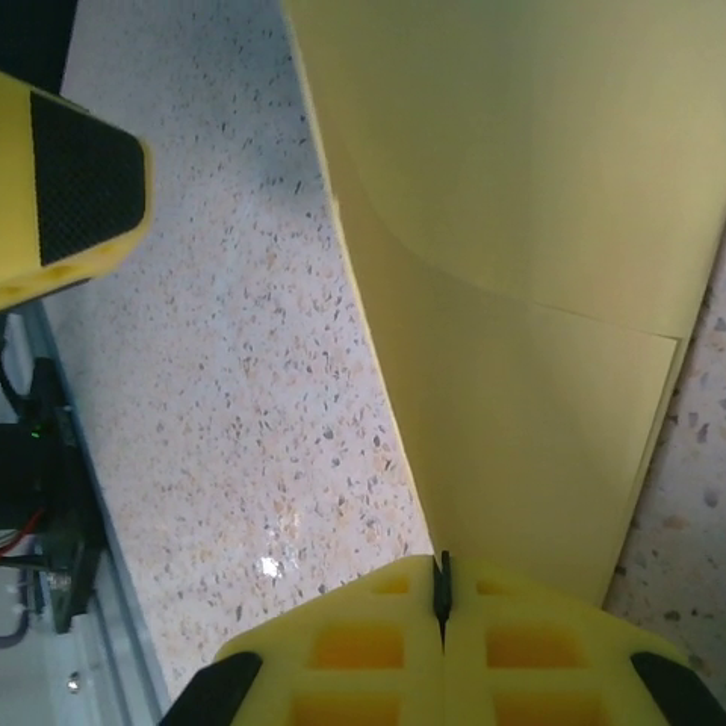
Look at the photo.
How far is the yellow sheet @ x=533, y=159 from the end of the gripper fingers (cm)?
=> 7.4 centimeters
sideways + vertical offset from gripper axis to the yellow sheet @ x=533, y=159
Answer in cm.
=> right: 1.6 centimeters, up: 5.9 centimeters
